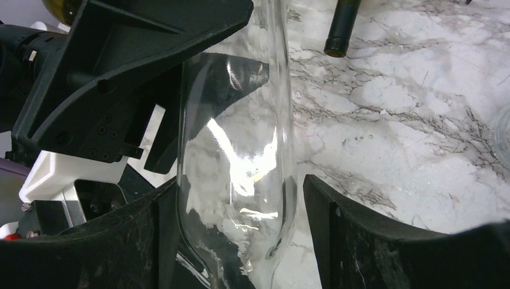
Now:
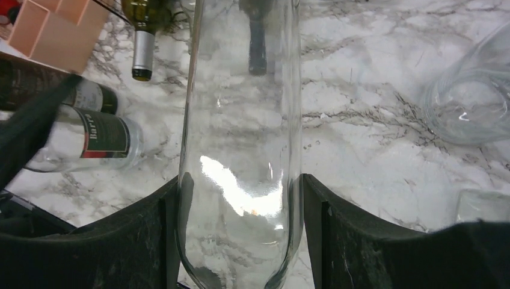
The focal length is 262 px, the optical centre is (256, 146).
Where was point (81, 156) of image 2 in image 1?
hidden
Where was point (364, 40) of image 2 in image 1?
[450, 45]
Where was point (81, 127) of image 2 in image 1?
hidden
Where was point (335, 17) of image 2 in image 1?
[426, 14]
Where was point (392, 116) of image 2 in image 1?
[456, 129]
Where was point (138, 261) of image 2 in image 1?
on the gripper
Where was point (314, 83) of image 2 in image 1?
[384, 78]
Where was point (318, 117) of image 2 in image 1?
[378, 112]
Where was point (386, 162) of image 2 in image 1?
[435, 173]
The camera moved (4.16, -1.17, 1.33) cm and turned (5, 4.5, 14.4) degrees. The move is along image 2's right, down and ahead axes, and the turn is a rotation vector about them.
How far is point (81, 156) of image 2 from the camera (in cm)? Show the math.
In image 1: hidden, so can't triangulate
Depth ≈ 34.0 cm
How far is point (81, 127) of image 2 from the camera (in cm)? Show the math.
In image 1: hidden, so can't triangulate
Depth ≈ 33.8 cm
